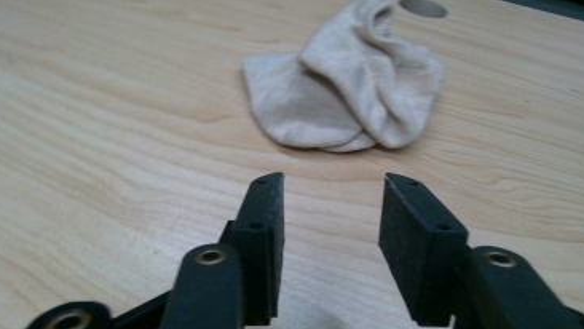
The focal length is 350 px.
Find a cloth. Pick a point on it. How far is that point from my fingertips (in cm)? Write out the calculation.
Where the fingertips would meet: pixel (331, 210), depth ≈ 11.2 cm
Cloth: pixel (343, 95), depth ≈ 17.5 cm
Ahead = object depth - fingertip depth = 17.5 - 11.2 = 6.3 cm
Right of the fingertips ≈ 1.1 cm
Down from the fingertips ≈ -5.4 cm
Distance = √(ahead² + right² + down²) = √(6.3² + 1.1² + (-5.4)²) = 8.4 cm
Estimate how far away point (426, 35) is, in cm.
29.7
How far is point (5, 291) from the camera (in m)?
0.119
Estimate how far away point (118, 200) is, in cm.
14.9
